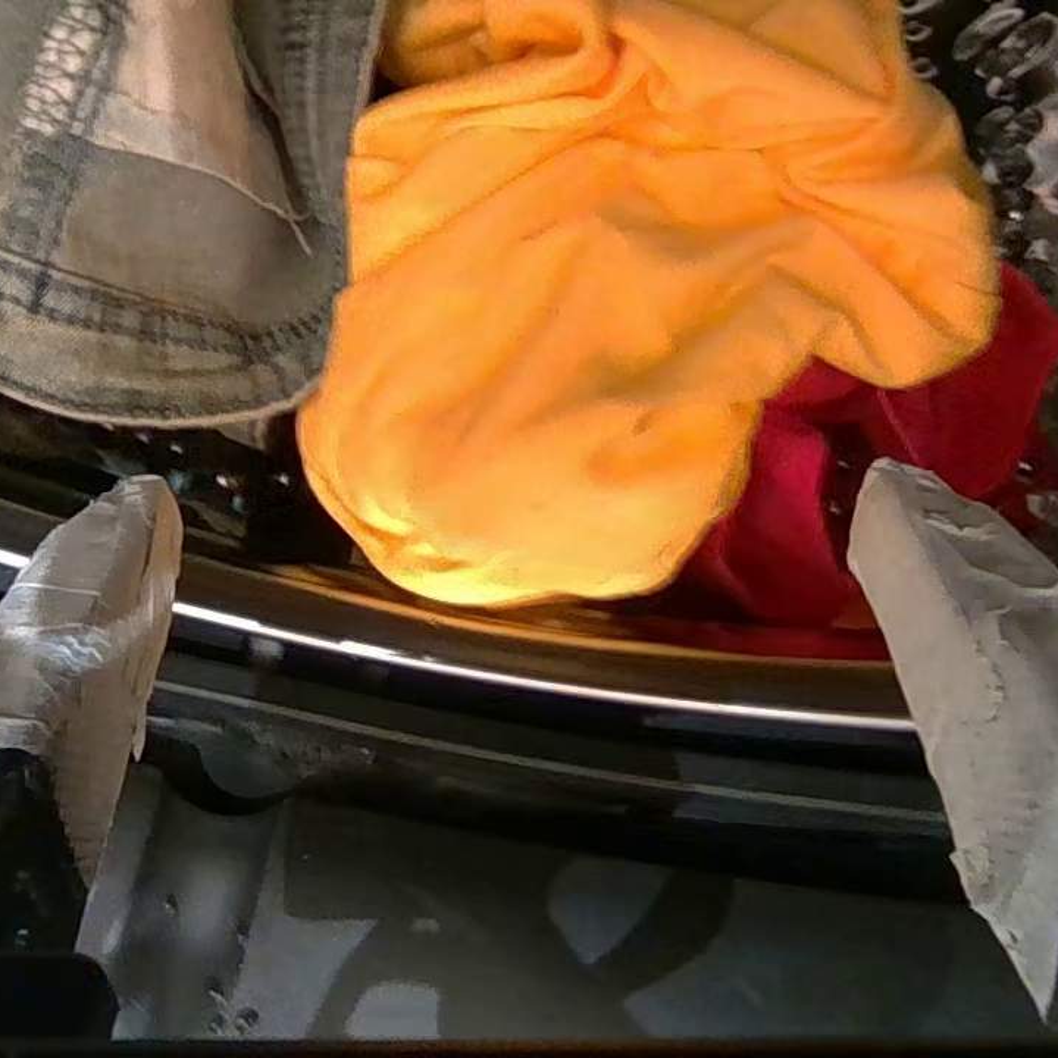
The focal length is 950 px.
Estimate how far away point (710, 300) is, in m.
0.177
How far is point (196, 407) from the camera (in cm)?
20.3
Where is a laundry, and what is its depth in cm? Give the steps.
Position in the image: (614, 296)
Endpoints: (335, 304), (999, 304)
Apparent size = 999 - 335 = 664 px
Physical size ~ 13.0 cm
Distance from the camera = focal length * physical size / apparent size = 950 * 13.0 / 664 = 18.6 cm
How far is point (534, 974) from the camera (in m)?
0.178
